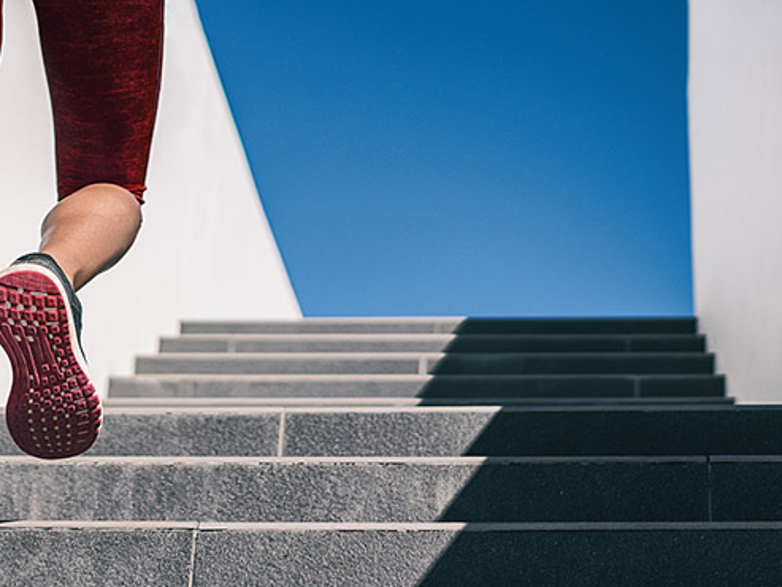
Which of these is closer to the viewer: pixel (34, 497) or the woman's right shoe at pixel (43, 359)?
=> In the comparison between pixel (34, 497) and the woman's right shoe at pixel (43, 359), the closer to the camera is the woman's right shoe at pixel (43, 359).
Based on this photo, what's the distance between pixel (30, 546) and the woman's right shoe at pixel (43, 359)?
=> In the real scene, pixel (30, 546) and the woman's right shoe at pixel (43, 359) are separated by 0.33 m, point to point.
How far does the camera sit from pixel (107, 51)?
=> The camera is separated from pixel (107, 51) by 2.40 m.
